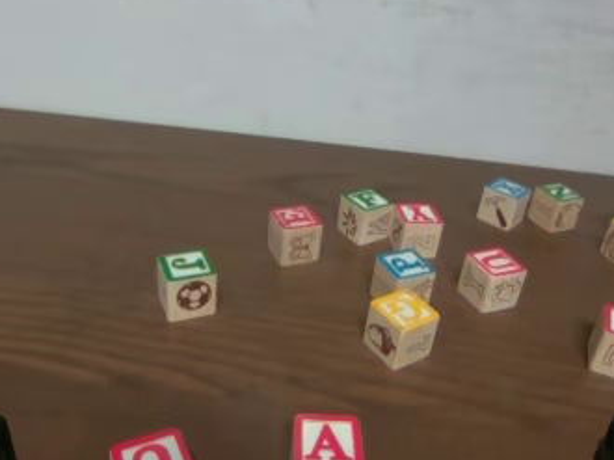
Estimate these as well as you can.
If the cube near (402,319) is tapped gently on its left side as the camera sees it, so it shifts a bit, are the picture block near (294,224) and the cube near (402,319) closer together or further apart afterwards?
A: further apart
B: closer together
A: further apart
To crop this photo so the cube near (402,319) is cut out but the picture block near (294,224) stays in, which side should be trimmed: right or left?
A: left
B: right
B: right
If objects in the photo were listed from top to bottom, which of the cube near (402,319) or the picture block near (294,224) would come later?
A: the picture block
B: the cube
B: the cube
